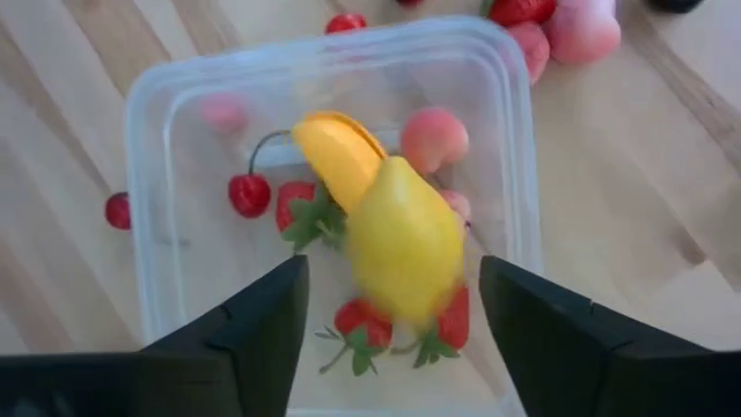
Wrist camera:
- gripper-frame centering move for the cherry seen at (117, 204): 16.4 cm to the left, 2.2 cm down
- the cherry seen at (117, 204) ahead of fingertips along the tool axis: 11.7 cm
